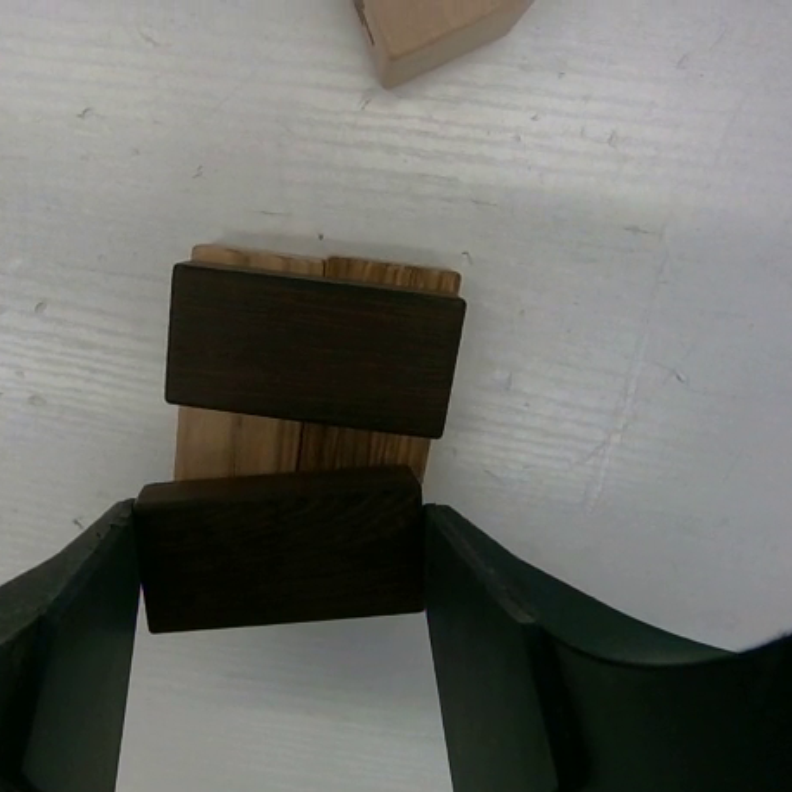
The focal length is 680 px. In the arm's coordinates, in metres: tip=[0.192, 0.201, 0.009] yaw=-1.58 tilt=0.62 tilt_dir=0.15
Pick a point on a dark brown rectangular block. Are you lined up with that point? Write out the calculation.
Dark brown rectangular block: at (268, 344)
Spot straight below the gripper: (289, 507)
Error right in the picture ≈ -0.004 m
Error up in the picture ≈ 0.036 m
Picture right, in the arm's axes = (cos(yaw), sin(yaw)) = (cos(-1.58), sin(-1.58)) = (-0.009, -1.000)
Picture up, in the arm's axes = (-sin(yaw), cos(yaw)) = (1.000, -0.009)
Move = error right × picture right + error up × picture up = -0.004 × (-0.009, -1.000) + 0.036 × (1.000, -0.009) = (0.036, 0.004) m
New position = tip + move = (0.192, 0.201) + (0.036, 0.004) = (0.228, 0.205) m
Distance to move = √(0.036² + 0.004²) = 0.036 m
Lined up (within 0.02 m)? 0.036 ≥ 0.02, so no
